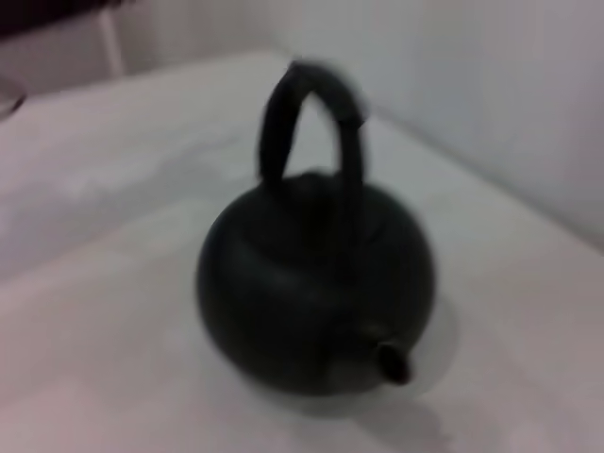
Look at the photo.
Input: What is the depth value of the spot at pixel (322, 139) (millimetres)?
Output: About 544 mm.
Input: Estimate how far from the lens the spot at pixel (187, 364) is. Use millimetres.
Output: That's 329 mm.
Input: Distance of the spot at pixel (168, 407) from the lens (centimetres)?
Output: It's roughly 31 cm from the lens.
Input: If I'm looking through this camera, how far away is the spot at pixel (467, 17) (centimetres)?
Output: The spot at pixel (467, 17) sits about 46 cm away.
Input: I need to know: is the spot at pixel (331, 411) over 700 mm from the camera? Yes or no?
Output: No
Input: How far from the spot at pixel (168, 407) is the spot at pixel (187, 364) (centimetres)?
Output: Roughly 3 cm in a straight line.
